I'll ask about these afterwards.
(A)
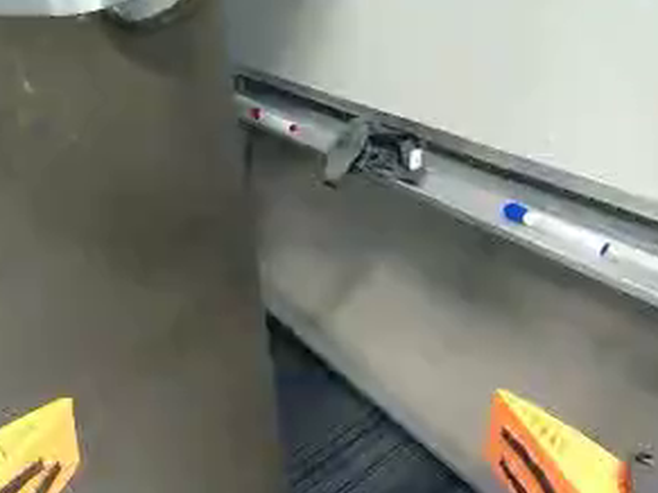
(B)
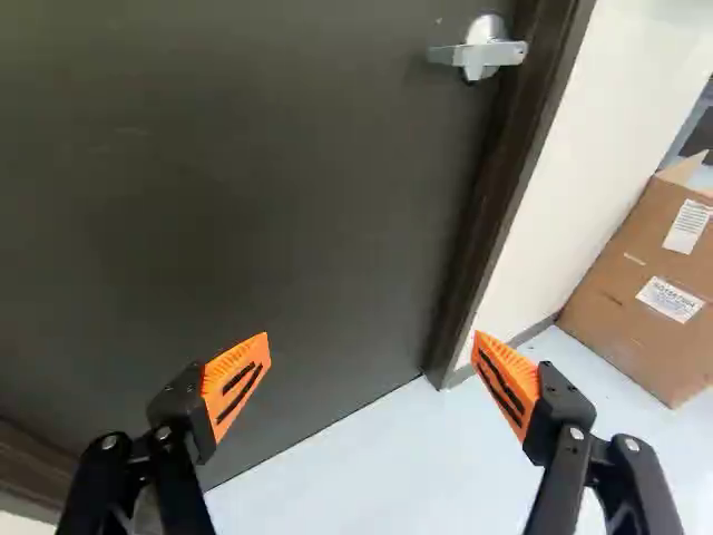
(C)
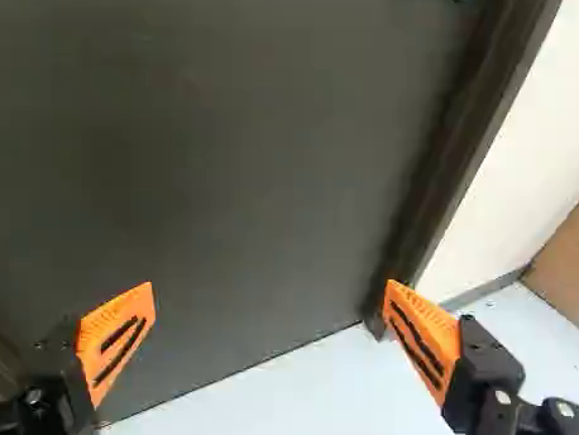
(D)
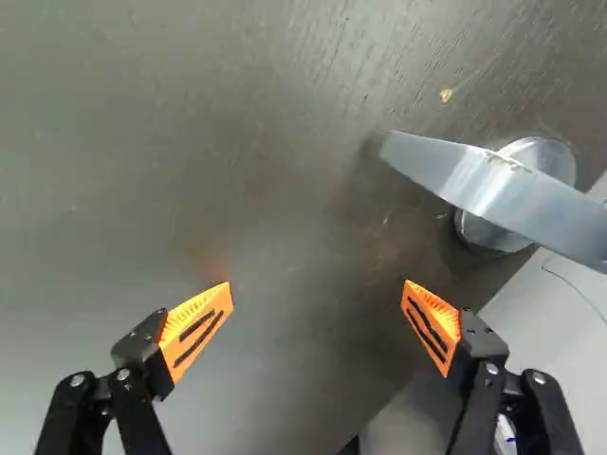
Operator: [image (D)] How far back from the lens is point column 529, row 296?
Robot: 0.494 m
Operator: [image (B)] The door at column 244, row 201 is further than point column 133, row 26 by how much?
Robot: 0.134 m
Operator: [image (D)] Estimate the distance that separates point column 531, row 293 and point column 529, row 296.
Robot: 0.007 m
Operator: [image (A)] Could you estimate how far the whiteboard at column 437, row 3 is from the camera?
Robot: 0.669 m
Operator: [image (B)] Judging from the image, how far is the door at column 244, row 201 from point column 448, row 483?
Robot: 0.933 m
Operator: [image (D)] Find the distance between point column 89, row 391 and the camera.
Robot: 0.094 m
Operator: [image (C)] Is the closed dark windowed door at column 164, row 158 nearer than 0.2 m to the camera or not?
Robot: no
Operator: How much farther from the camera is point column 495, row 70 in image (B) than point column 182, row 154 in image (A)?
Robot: 0.095 m
